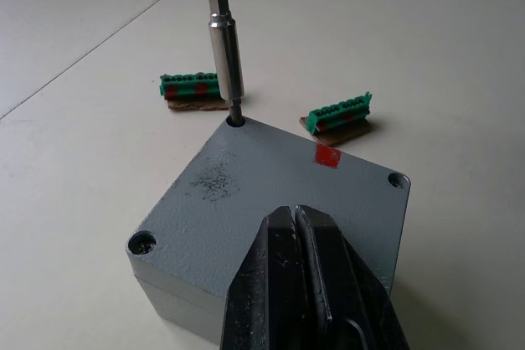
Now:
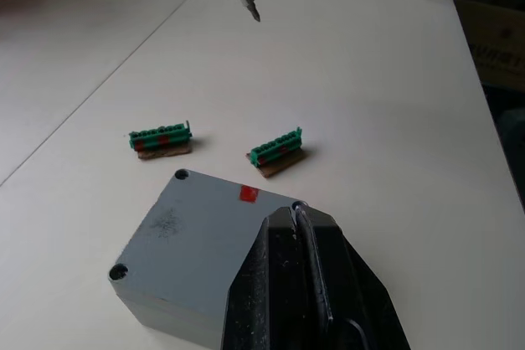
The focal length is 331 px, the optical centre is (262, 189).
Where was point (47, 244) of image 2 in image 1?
[47, 197]
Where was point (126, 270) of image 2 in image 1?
[152, 241]
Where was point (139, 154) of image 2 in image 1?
[170, 103]
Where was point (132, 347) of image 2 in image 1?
[145, 345]
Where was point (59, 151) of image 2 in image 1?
[73, 90]
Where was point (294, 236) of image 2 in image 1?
on the gripper
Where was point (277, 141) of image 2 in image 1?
[342, 105]
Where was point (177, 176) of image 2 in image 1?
[229, 122]
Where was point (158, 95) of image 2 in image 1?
[196, 41]
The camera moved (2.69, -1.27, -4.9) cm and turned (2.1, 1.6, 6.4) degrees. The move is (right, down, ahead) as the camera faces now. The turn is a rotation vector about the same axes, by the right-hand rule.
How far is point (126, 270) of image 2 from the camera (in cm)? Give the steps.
Match in image 1: (152, 241)
Lens distortion: small
Corrected for the turn = (152, 241) rotated by (-2.1, -1.6, -6.4) degrees = (148, 267)
Parallax in x = 148 − 126 = 22 px
Pixels from centre = 148 − 262 = -114 px
Depth = (focal length × move right − pixels from centre × move ahead) ÷ parallax = (331 × 2.69 − (-114) × (-4.9)) ÷ 22 = (890.39 − 558.6) ÷ 22 = 331.79 ÷ 22 = 15.1 cm
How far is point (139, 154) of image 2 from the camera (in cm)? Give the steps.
Match in image 1: (170, 103)
Lens distortion: small
Corrected for the turn = (170, 103) rotated by (-2.1, -1.6, -6.4) degrees = (152, 126)
Parallax in y = 126 − 154 = -28 px
Pixels from centre = 126 − 189 = -63 px
Depth = (focal length × move down − pixels from centre × move ahead) ÷ parallax = (331 × (-1.27) − (-63) × (-4.9)) ÷ (-28) = (-420.37 − 308.7) ÷ (-28) = -729.07 ÷ (-28) = 26.0 cm
